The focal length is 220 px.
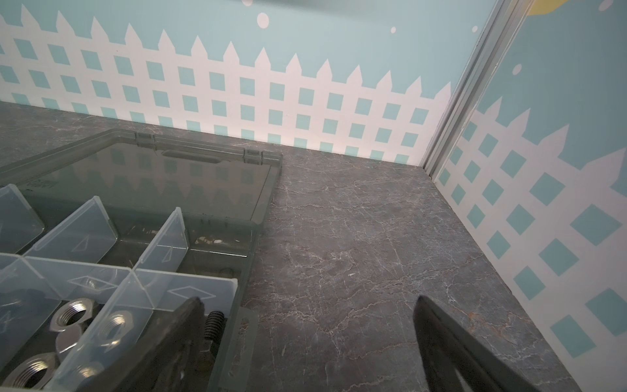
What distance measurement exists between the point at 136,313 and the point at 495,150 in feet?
1.634

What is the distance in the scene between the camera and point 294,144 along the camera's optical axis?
0.504 metres

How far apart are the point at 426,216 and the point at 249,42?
0.420 metres

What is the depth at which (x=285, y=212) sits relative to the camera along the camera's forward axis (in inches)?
12.03

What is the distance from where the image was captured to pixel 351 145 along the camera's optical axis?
0.503 meters

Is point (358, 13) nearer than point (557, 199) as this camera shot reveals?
No

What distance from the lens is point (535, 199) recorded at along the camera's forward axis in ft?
0.953

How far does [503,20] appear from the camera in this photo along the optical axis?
13.92 inches

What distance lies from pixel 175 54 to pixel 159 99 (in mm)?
98

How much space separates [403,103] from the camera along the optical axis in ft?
1.478

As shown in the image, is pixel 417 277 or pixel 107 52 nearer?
pixel 417 277

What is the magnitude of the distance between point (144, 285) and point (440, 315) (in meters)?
0.187

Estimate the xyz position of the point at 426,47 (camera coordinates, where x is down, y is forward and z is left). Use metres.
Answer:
(-0.239, 0.398, -0.215)

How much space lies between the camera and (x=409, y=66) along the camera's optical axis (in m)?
0.415

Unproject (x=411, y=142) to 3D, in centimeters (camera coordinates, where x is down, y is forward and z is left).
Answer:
(-9.5, 49.4, -23.3)

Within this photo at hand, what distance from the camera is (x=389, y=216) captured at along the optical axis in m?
0.332

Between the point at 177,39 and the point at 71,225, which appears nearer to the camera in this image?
the point at 71,225

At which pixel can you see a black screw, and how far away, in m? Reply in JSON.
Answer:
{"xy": [214, 325], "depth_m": 0.170}
